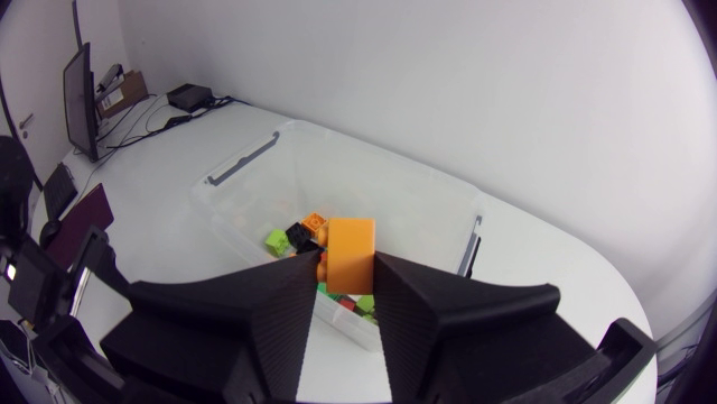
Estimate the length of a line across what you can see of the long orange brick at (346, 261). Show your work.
True span ≈ 3.1 cm
Endpoints: (346, 218), (346, 293)
Span in pixels = 293 - 218 = 75 px
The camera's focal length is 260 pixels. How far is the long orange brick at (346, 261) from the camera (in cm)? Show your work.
Distance = focal length × true span / span in pixels = 260 × 3.1 / 75 = 10.7 cm
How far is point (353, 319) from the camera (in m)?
0.16
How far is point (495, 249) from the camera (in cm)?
39.4
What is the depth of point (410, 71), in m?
0.46
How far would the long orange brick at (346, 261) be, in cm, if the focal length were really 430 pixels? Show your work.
Distance = focal length × true span / span in pixels = 430 × 3.1 / 75 = 17.8 cm
